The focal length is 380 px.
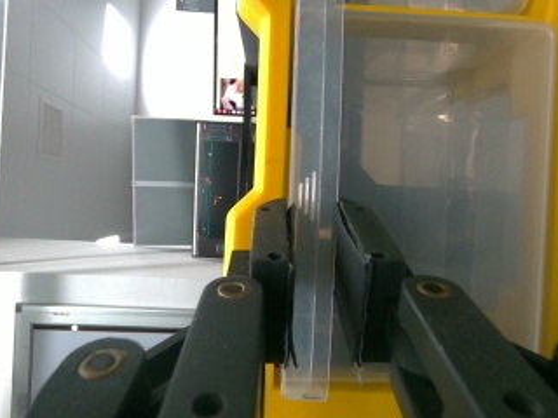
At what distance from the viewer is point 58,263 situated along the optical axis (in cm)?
138.6

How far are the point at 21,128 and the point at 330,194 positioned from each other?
2918 mm

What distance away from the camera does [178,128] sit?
180.3 cm

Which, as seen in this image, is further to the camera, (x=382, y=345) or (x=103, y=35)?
(x=103, y=35)

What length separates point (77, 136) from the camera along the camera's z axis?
116.15 inches

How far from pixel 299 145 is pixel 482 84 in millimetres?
60

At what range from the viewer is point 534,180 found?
101mm

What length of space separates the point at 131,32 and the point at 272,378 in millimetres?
4279

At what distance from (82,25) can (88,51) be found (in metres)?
0.20

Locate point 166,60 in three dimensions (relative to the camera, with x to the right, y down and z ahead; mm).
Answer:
(-1138, -1507, 3771)

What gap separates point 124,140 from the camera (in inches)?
142.69

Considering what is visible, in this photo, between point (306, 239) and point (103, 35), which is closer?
point (306, 239)

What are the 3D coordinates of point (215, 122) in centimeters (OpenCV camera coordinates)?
(-26.0, -35.1, 153.0)

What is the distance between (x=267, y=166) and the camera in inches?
3.69

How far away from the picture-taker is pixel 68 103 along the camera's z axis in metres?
2.86

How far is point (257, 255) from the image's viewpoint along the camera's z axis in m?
0.08

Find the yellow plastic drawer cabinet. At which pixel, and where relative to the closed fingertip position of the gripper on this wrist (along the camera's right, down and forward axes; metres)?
(271, 107), offset (-0.010, -0.032, -0.019)

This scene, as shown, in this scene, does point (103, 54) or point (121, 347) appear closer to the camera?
point (121, 347)
